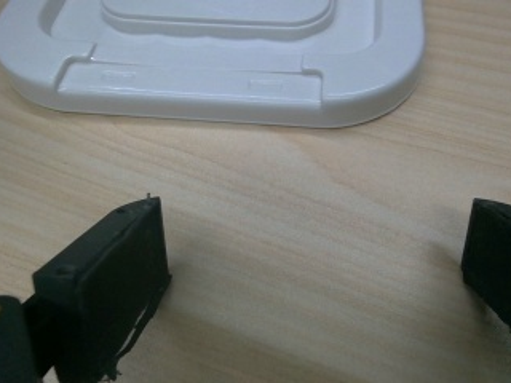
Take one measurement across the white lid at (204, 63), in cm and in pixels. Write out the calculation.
Physical size ≈ 14.9 cm
Edge pixels: (2, 63), (419, 63)
Size in pixels = 419 − 2 = 417 px
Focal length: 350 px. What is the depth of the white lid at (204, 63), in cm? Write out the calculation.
Distance = focal length × physical size ÷ size in pixels = 350 × 14.9 ÷ 417 = 12.5 cm
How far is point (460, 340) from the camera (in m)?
0.091
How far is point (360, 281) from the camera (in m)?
0.099
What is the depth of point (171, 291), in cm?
9.8
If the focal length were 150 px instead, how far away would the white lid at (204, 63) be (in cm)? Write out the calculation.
Distance = focal length × physical size ÷ size in pixels = 150 × 14.9 ÷ 417 = 5.4 cm
